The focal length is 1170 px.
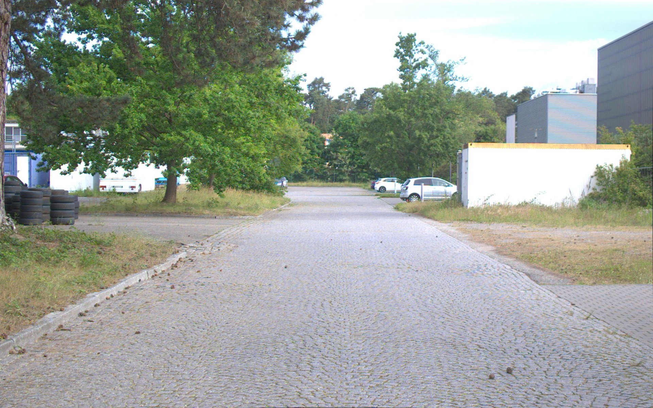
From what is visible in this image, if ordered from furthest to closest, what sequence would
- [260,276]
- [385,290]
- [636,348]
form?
1. [260,276]
2. [385,290]
3. [636,348]

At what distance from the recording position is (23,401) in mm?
8176

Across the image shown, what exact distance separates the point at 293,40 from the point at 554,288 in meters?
10.6

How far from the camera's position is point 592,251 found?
81.4 feet

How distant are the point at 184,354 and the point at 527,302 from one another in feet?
19.3

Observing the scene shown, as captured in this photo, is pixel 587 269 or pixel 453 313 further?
pixel 587 269

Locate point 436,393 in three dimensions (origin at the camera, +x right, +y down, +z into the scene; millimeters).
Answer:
(810, 1396, 8433)

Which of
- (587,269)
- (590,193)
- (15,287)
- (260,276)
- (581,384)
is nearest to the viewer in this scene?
(581,384)

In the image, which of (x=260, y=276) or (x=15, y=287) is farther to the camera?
(x=260, y=276)

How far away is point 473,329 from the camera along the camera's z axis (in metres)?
11.9

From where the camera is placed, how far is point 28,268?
15.4 m

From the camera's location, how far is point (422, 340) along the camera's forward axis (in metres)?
11.2

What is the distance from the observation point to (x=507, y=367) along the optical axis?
9.55m

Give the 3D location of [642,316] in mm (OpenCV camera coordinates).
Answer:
(3701, 1344, 13536)

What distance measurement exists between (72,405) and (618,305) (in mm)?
8513

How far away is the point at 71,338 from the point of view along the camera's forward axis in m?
11.5

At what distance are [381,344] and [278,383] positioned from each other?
2.32 metres

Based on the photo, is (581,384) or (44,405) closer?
(44,405)

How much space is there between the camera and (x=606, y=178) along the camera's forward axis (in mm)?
43667

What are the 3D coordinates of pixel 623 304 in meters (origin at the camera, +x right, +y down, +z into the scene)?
(3.79, 1.32, 14.78)

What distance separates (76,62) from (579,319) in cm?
3367

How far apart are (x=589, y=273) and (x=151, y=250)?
24.5 ft

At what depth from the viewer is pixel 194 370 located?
30.8 ft
